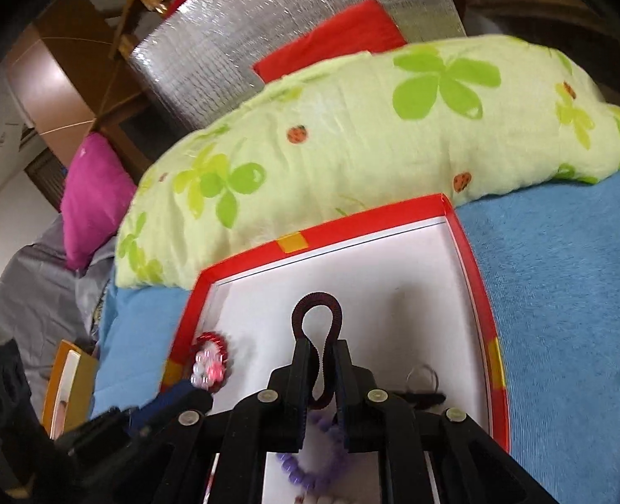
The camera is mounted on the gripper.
Operator: camera to point (149, 373) longer than camera to point (289, 62)? Reply YES or NO.
Robot: NO.
Operator: Report the depth value at point (312, 252).
Robot: In this image, the depth of point (312, 252) is roughly 234 millimetres.
Operator: How far does point (315, 343) lie from the point of view of this shot?
Robot: The distance between the lens and point (315, 343) is 176 millimetres.
Operator: Who is nearer to the camera, point (426, 223) or point (309, 256)?
Robot: Between point (426, 223) and point (309, 256), the one that comes first in depth is point (426, 223).
Operator: Quick one: depth of point (171, 382)?
Robot: Point (171, 382) sits 201 millimetres from the camera.
Operator: Kindly provide the distance between point (315, 343) and point (149, 373).
Robot: Measured in 3D, the distance from point (315, 343) to point (149, 373) is 256 millimetres.
